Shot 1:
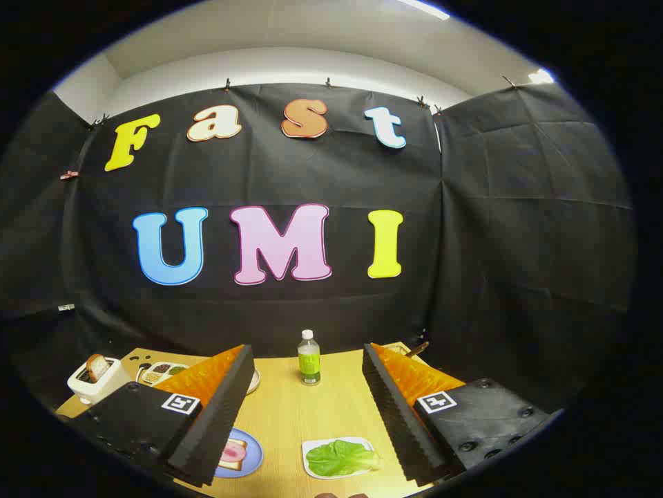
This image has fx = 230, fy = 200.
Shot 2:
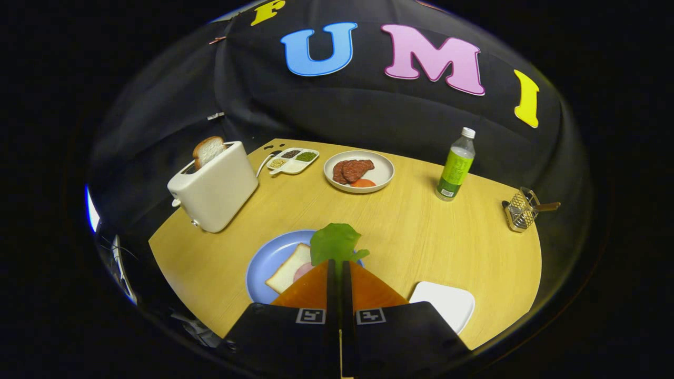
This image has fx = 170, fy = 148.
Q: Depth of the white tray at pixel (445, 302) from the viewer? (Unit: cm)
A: 19.1 cm.
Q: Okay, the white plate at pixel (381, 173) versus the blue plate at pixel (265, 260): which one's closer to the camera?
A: The blue plate.
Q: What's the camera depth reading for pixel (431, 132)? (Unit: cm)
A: 51.6 cm.
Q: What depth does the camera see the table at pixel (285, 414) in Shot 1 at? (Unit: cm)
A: 40.4 cm.
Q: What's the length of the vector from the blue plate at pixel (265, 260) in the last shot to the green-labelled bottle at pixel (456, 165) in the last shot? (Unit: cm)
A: 44.0 cm.
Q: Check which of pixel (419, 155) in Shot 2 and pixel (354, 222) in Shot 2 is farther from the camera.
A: Pixel (419, 155) in Shot 2.
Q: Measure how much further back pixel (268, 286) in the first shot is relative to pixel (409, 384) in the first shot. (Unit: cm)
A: 68.8 cm.
